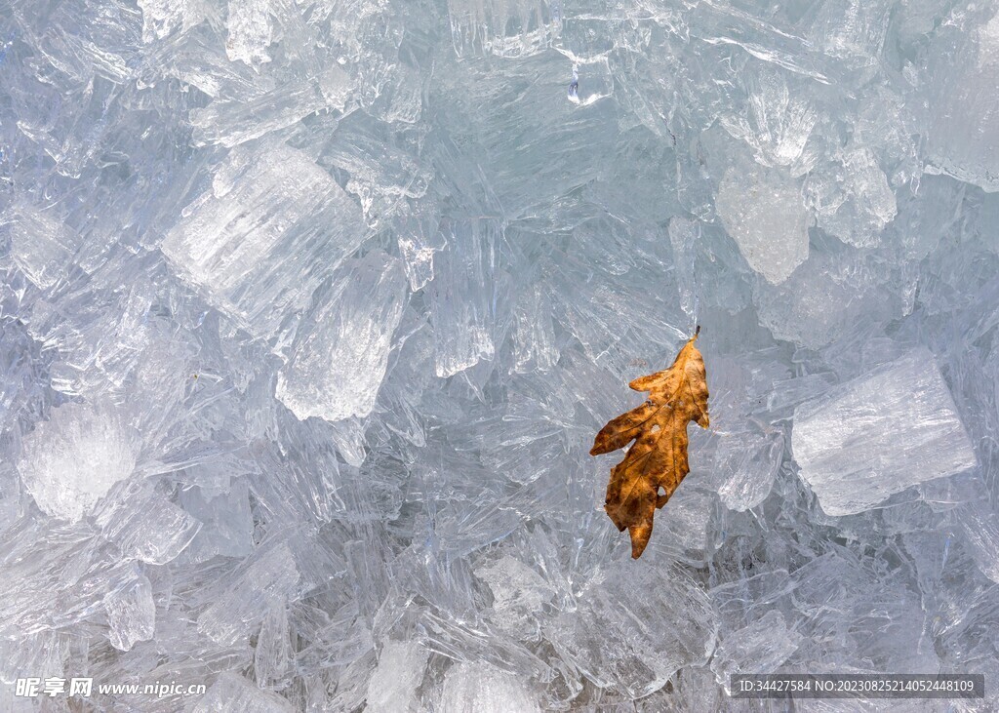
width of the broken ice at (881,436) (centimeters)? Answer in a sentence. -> The real width of the broken ice at (881,436) is roughly 5.0 centimetres.
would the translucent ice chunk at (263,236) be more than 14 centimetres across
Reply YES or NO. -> NO
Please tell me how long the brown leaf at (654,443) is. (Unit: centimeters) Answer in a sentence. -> The actual length of the brown leaf at (654,443) is close to 10.3 centimetres.
